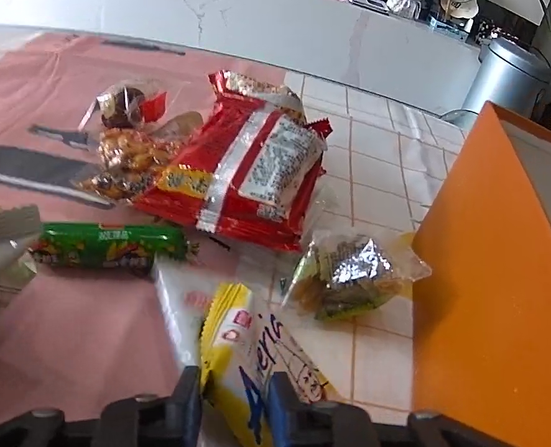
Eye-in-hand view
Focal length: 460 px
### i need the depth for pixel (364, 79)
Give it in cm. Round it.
167 cm

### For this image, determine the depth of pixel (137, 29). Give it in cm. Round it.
158 cm

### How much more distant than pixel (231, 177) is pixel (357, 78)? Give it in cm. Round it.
141 cm

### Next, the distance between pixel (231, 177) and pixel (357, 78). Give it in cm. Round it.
154 cm

